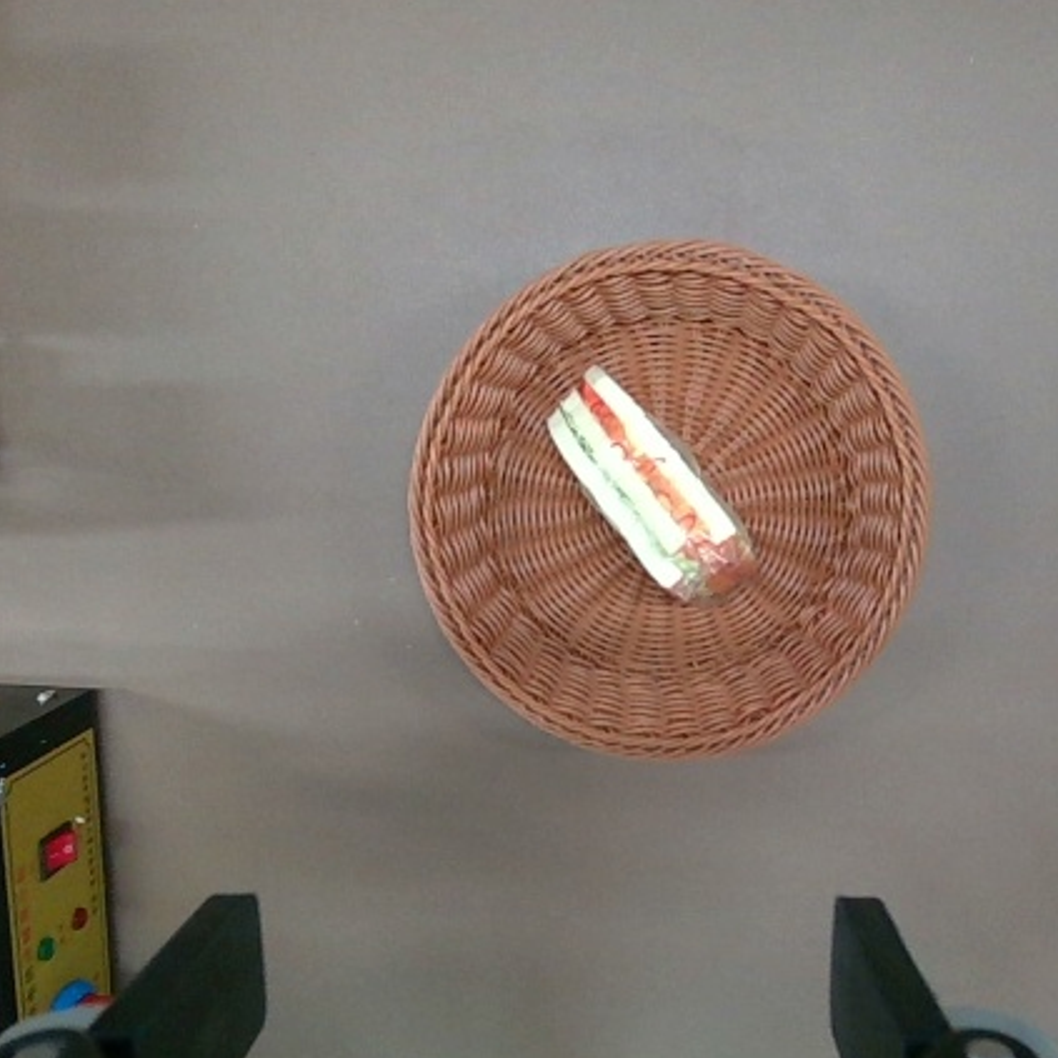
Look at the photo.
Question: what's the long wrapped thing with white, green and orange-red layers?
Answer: a sandwich

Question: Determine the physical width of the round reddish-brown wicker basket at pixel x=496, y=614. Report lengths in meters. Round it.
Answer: ~0.29 m.

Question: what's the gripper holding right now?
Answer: nothing, it's empty

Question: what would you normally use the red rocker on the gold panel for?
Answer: it's for switching the device on and off.

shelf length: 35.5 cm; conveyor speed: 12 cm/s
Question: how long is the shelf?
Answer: the shelf is 35.5 cm long.

